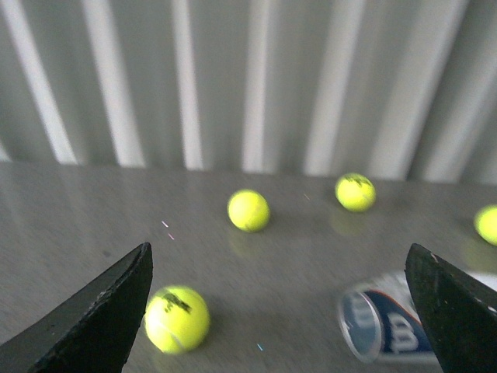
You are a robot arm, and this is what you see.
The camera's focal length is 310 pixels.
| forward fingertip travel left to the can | 5 in. |
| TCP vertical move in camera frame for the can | Down. |
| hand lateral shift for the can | 5 in to the right. |
